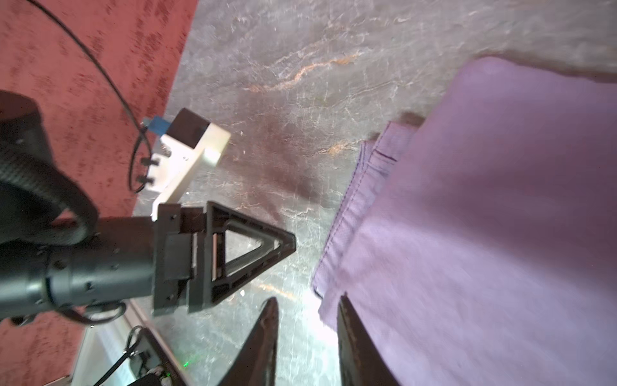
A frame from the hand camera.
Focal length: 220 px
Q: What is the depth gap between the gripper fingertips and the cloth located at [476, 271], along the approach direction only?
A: 4.2 cm more.
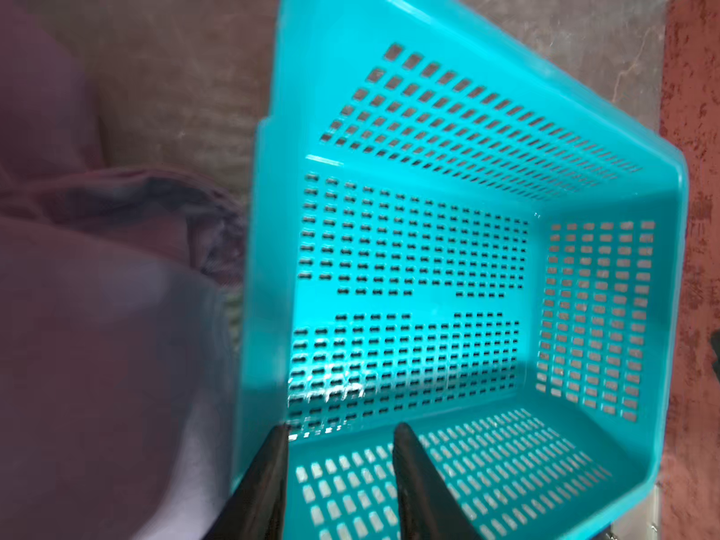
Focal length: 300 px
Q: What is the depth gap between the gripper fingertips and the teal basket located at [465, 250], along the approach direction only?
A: 19.6 cm more.
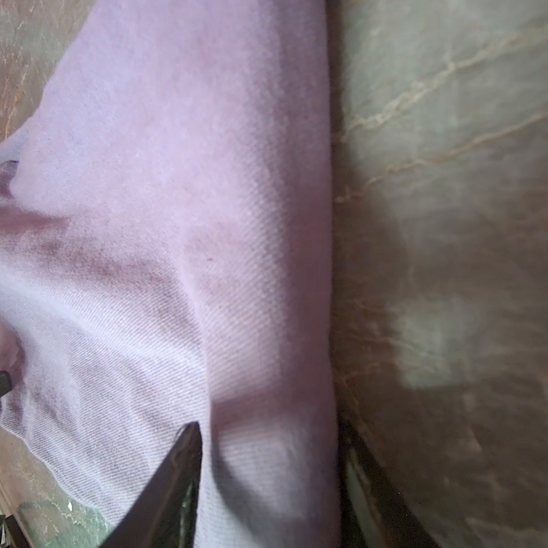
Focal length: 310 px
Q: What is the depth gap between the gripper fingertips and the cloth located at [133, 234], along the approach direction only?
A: 4.7 cm more.
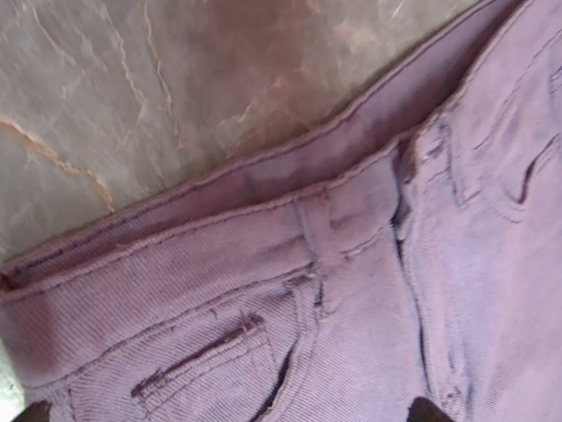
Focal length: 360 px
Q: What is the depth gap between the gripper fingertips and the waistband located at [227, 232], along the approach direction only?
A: 5.8 cm more.
